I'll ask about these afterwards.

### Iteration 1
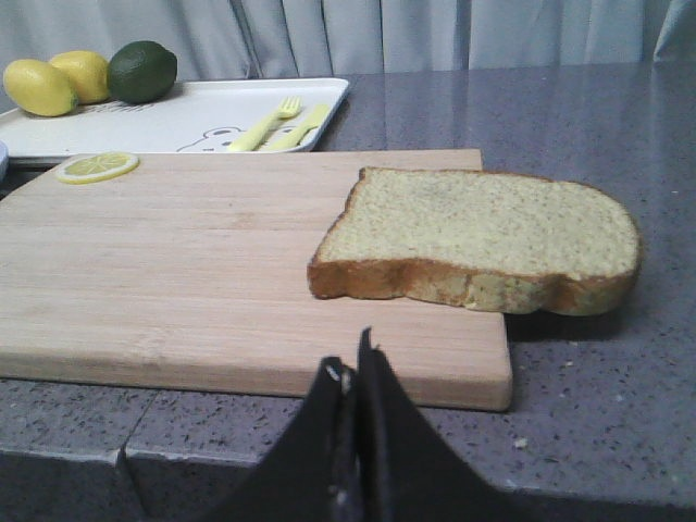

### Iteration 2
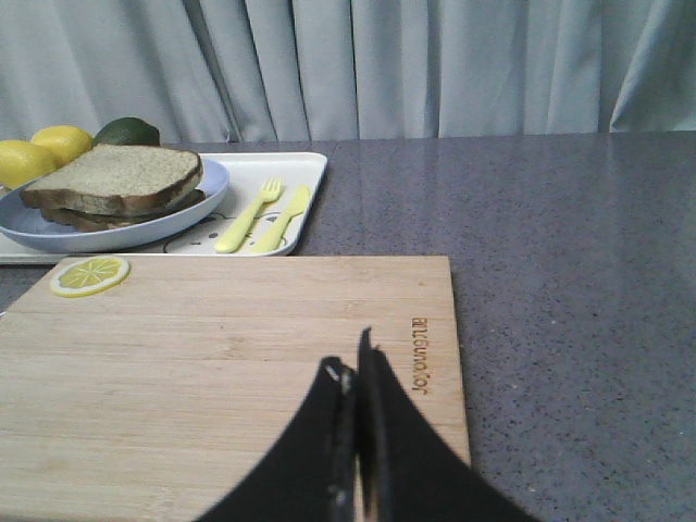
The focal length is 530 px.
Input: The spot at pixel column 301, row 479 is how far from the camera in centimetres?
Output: Somewhere near 7.0cm.
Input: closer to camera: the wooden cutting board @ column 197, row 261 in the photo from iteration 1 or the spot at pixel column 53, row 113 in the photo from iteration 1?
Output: The wooden cutting board @ column 197, row 261 in the photo from iteration 1 is closer to the camera.
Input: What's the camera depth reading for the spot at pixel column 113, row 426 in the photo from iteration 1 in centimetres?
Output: Its depth is about 20.6cm.
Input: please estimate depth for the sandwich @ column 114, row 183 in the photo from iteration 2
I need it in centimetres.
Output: About 49.7cm from the camera.
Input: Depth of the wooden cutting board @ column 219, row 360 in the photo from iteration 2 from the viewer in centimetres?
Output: I'd estimate 33.8cm.
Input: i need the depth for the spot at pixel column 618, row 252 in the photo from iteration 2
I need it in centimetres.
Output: 45.5cm from the camera.
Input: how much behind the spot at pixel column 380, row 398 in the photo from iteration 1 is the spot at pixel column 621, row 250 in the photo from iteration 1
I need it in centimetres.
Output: The spot at pixel column 621, row 250 in the photo from iteration 1 is 14.5cm farther back.
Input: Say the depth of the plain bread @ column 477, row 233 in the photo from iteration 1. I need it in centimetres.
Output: It's 25.0cm away.
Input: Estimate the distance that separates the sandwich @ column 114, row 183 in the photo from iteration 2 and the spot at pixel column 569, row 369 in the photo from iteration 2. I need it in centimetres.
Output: Straight line: 41.0cm.
